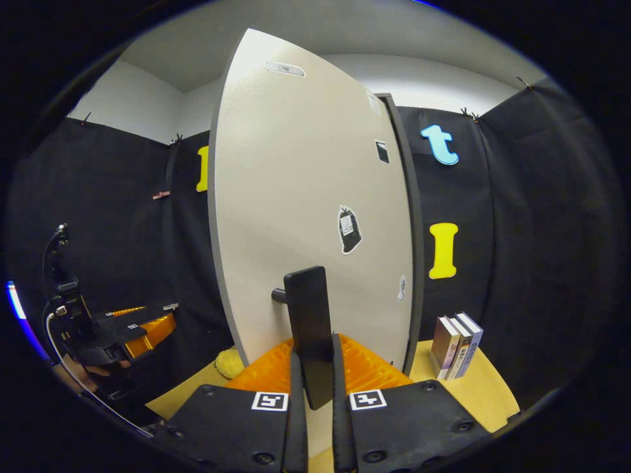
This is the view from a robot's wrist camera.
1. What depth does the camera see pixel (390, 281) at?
11.1 inches
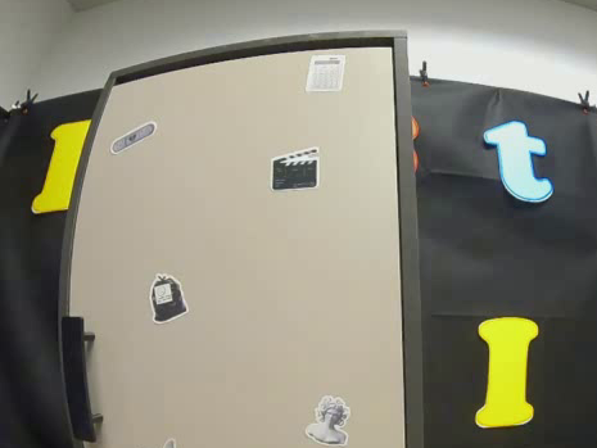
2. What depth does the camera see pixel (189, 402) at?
16.5 inches
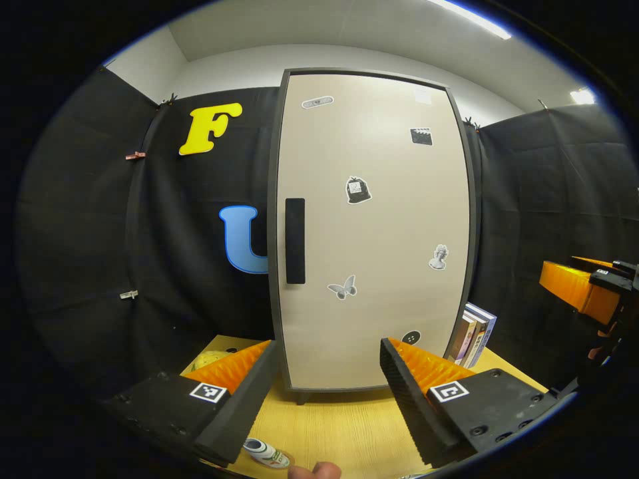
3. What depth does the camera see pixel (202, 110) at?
29.7 inches
